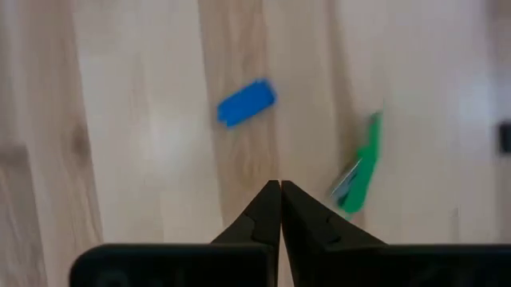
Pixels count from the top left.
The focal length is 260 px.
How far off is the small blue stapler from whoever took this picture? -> 16.4 cm
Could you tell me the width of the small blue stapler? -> 1.9 cm
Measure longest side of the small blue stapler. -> 4.2 cm
